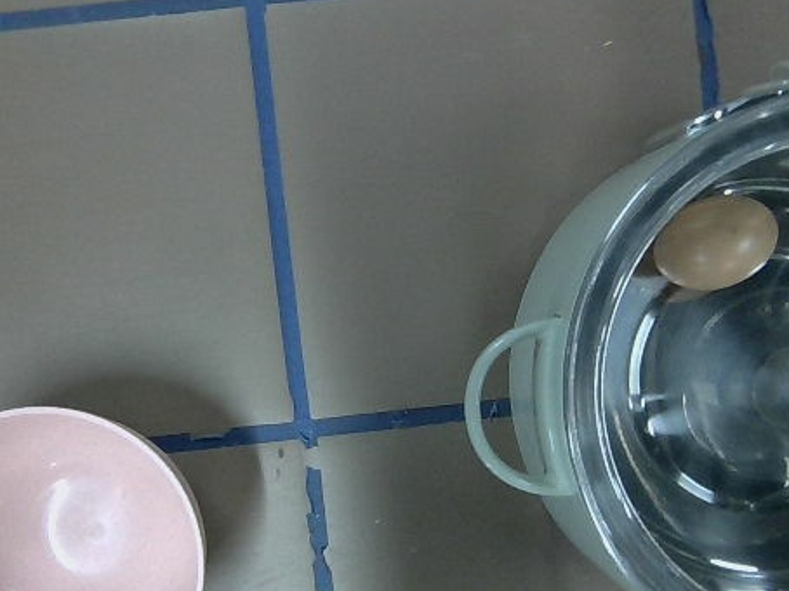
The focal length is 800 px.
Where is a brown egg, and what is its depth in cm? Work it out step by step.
Pixel: (720, 240)
Edges: (676, 284), (758, 202)
Size in pixels = √((758 - 676)² + (284 - 202)²) = 116 px
True size ≈ 5.4 cm
Depth = focal length × true size / size in pixels = 800 × 5.4 / 116 = 37.2 cm
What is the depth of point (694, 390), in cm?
43.8
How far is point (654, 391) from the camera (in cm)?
43.6
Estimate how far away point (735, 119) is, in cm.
34.1
